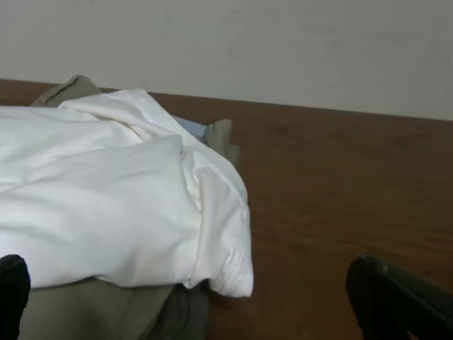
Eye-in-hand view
[request] How far forward, along the gripper's axis, is the T-shirt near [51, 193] from the tips of the jaws? (in inches)
[reply] 4.2 in
[request] How far sideways must you move the gripper to be aligned with the T-shirt? (in inches)
[reply] left: 3.3 in
